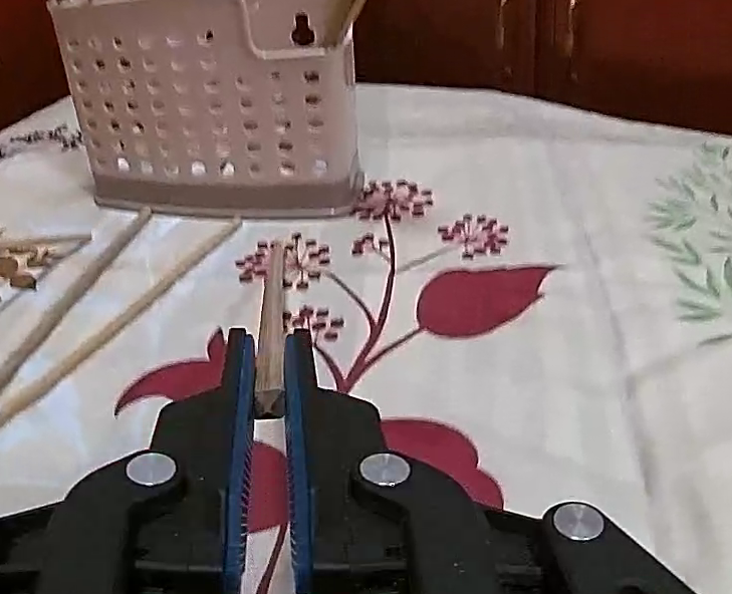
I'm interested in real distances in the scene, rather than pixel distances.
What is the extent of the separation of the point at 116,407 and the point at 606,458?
20.6 cm

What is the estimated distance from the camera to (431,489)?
0.082 meters

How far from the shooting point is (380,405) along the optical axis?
259mm

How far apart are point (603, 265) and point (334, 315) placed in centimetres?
15.2

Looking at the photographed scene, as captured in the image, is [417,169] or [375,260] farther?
[417,169]

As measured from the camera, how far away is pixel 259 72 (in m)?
0.322

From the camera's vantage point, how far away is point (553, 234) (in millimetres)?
356

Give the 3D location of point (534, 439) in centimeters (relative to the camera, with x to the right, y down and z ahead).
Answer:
(6.8, 5.9, 24.0)

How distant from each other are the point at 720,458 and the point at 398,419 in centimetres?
13.9

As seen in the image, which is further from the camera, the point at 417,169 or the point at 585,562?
the point at 417,169

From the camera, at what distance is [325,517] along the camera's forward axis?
79 millimetres

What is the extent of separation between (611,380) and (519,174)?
196 millimetres

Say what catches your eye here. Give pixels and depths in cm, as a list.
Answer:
- holder (208, 89): 33.2 cm

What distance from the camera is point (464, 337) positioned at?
29.0 centimetres

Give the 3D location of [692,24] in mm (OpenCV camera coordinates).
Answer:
(351, -261, 535)

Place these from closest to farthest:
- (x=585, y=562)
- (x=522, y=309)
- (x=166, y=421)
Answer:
(x=585, y=562) → (x=166, y=421) → (x=522, y=309)

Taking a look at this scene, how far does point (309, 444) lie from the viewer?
0.301 ft

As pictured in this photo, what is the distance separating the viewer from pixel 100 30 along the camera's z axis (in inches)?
12.40
